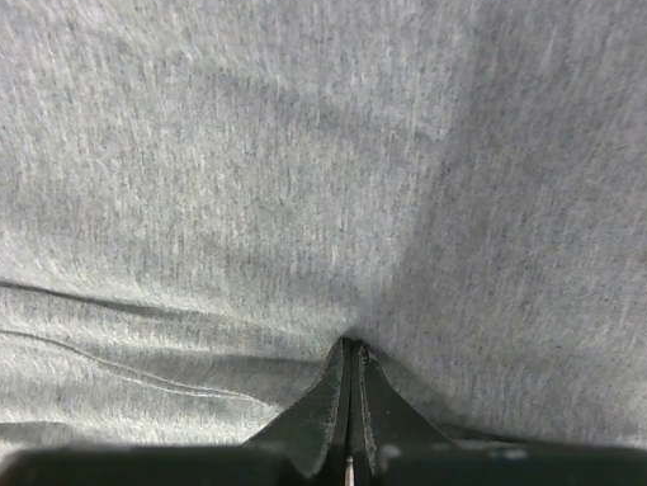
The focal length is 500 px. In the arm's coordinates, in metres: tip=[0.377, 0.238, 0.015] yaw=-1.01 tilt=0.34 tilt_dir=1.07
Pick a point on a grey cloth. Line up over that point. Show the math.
Grey cloth: at (500, 183)
Going straight down, the gripper lands at: (352, 353)
Gap right in the image ~ 0.036 m
Gap up in the image ~ 0.055 m
Image right, in the arm's axes = (cos(yaw), sin(yaw)) = (cos(-1.01), sin(-1.01)) = (0.532, -0.847)
Image up, in the arm's axes = (-sin(yaw), cos(yaw)) = (0.847, 0.532)
Move = gap right * image right + gap up * image up = 0.036 * (0.532, -0.847) + 0.055 * (0.847, 0.532) = (0.066, -0.001) m
New position = tip + move = (0.377, 0.238) + (0.066, -0.001) = (0.443, 0.237) m
Length of the move = sqrt(0.066**2 + (-0.001)**2) = 0.066 m
Lined up before moving (within 0.02 m)? 0.066 >= 0.02, so no
